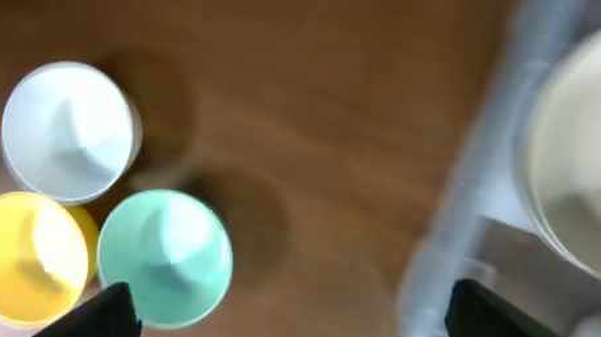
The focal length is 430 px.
1. In the camera view, is neither 'the gripper is right of the white cup at (70, 118)' nor 'the white cup at (70, 118) is left of the gripper' false?
A. no B. yes
B
2. In the image, which direction should the white cup at (70, 118) be nudged to increase its distance from the mint green cup at (163, 239), left or right?
A. left B. right
A
